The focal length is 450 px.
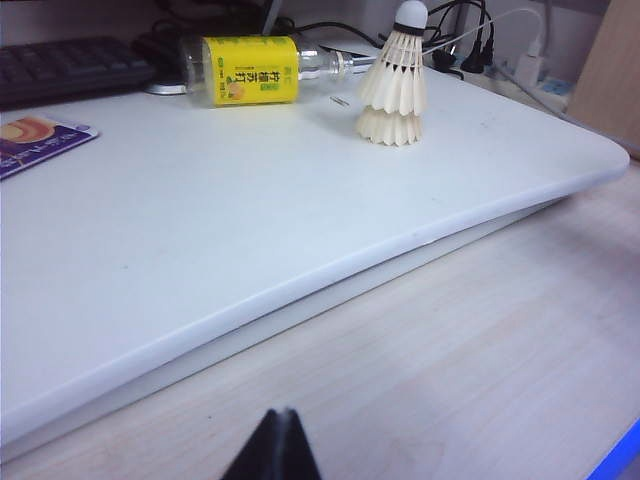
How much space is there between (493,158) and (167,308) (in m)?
0.309

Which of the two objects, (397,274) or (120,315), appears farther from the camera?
(397,274)

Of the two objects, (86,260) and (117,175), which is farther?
(117,175)

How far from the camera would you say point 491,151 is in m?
0.420

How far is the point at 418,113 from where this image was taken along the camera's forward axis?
0.398m

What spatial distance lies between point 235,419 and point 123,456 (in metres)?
0.056

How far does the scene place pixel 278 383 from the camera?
0.269 metres

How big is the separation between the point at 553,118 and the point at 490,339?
12.20 inches

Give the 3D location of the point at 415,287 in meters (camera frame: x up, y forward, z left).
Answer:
(-0.036, 0.349, -0.067)

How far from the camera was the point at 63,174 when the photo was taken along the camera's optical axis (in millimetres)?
322

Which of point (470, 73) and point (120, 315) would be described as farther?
point (470, 73)

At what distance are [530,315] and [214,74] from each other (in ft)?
1.113

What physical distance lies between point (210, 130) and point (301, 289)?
0.690 ft

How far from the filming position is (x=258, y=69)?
0.432 metres

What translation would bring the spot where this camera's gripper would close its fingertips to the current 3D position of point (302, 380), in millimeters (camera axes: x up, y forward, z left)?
(-46, 177, 6)

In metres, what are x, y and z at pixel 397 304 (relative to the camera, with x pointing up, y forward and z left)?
(-0.046, 0.332, -0.050)

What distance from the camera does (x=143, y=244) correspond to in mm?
269

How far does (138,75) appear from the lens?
17.34 inches

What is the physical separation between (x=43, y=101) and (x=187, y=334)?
1.065ft

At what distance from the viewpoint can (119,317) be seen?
0.223m

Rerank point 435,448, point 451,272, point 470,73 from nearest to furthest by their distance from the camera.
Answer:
point 435,448
point 451,272
point 470,73

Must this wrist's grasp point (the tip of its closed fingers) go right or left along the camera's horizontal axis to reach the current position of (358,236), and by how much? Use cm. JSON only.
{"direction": "right", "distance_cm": 2.9}

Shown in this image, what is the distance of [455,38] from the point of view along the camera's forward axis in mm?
693

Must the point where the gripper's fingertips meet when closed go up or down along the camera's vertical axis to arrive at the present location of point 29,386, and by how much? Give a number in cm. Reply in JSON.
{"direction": "down", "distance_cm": 2.2}

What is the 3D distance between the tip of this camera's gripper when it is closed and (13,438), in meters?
0.154

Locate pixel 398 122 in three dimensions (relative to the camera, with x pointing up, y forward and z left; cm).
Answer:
(10.5, 40.0, -6.2)

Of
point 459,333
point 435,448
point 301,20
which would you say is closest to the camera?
point 435,448
